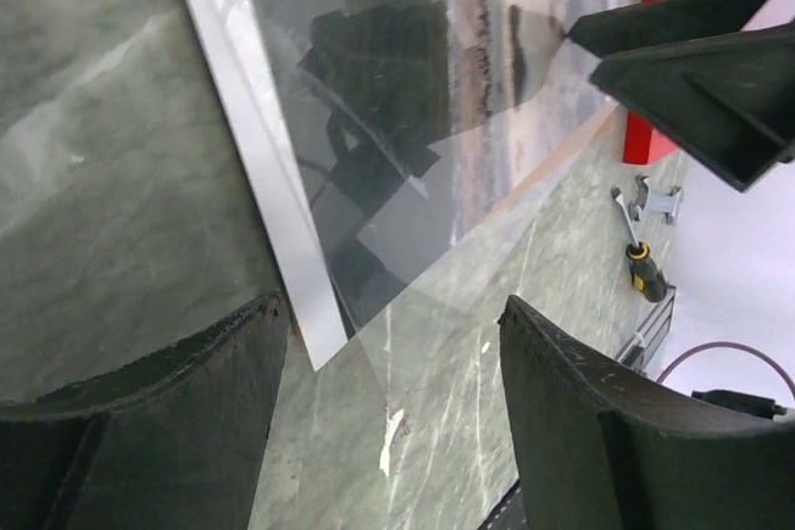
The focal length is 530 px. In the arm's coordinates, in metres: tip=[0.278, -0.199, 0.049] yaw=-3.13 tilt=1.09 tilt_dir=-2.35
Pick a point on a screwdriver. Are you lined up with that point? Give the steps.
Screwdriver: pixel (646, 277)
Spot straight below the gripper: (305, 279)
Gap right in the picture: about 0.432 m
Gap up in the picture: about -0.094 m
Picture right, in the arm's axes = (cos(yaw), sin(yaw)) = (cos(-3.13), sin(-3.13)) = (-1.000, -0.012)
Picture up, in the arm's axes = (-sin(yaw), cos(yaw)) = (0.012, -1.000)
Move = gap right * picture right + gap up * picture up = 0.432 * (-1.000, -0.012) + (-0.094) * (0.012, -1.000) = (-0.433, 0.089) m
Target = tip + move = (0.278, -0.199) + (-0.433, 0.089) = (-0.155, -0.110) m
Length of the move = sqrt((-0.433)^2 + 0.089^2) = 0.442 m
Lined up (within 0.02 m)? 0.442 >= 0.02, so no
